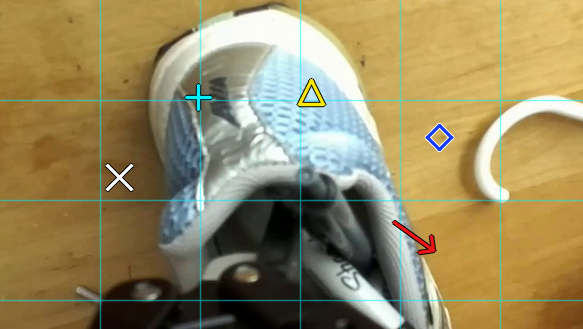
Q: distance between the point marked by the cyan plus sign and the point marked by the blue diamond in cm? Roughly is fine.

13 cm

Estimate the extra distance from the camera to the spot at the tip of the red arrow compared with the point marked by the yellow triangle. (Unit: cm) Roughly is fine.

11 cm

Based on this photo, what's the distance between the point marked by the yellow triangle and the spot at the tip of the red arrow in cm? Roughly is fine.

15 cm

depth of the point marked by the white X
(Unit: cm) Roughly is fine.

25 cm

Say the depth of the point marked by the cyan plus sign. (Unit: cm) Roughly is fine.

17 cm

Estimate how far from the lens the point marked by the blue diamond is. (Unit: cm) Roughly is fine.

26 cm

